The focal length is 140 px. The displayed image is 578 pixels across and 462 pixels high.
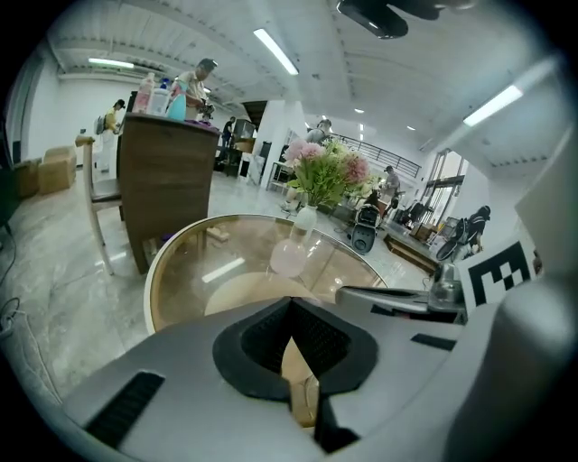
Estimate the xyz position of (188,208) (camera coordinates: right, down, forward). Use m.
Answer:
(-0.540, -0.121, 0.633)

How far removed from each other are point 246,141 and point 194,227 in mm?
4326

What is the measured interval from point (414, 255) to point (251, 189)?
12.102ft

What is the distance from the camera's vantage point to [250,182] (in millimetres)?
3389

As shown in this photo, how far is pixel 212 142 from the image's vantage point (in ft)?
1.88

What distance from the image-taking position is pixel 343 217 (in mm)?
3042

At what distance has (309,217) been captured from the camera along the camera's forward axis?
15.02 inches

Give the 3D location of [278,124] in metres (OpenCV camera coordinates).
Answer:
(-0.270, -2.750, 3.001)

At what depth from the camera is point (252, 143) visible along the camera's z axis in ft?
11.73

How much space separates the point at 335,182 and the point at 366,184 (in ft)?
0.25

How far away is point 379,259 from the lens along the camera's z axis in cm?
172.5

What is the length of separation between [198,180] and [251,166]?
292.7 centimetres

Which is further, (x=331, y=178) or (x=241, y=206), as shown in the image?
(x=241, y=206)

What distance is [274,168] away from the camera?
3259 millimetres

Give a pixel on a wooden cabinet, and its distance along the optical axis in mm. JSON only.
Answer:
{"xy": [172, 181], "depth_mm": 494}

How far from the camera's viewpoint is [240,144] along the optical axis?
11.739ft

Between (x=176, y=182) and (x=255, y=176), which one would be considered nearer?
(x=176, y=182)
